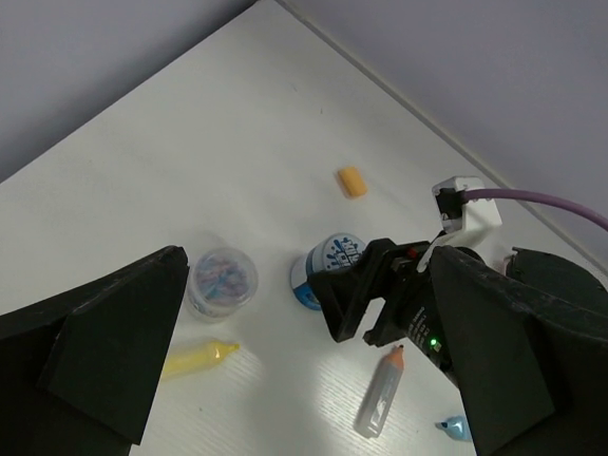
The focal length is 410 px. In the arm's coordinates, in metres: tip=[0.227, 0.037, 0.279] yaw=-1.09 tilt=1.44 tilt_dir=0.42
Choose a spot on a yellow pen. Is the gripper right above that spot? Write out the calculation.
Yellow pen: pixel (200, 357)
Where the gripper would land: (181, 369)
Gap right in the image ≈ 0.014 m
Gap up in the image ≈ 0.011 m
Image right, in the arm's axes = (cos(yaw), sin(yaw)) = (cos(-1.09), sin(-1.09)) = (0.462, -0.887)
Image up, in the arm's axes = (-sin(yaw), cos(yaw)) = (0.887, 0.462)
Move = gap right · image right + gap up · image up = 0.014 · (0.462, -0.887) + 0.011 · (0.887, 0.462) = (0.016, -0.007) m
New position = tip + move = (0.227, 0.037) + (0.016, -0.007) = (0.243, 0.030) m
Distance to move = √(0.016² + (-0.007)²) = 0.017 m
Lined up (within 0.02 m)? 0.017 < 0.02, so yes
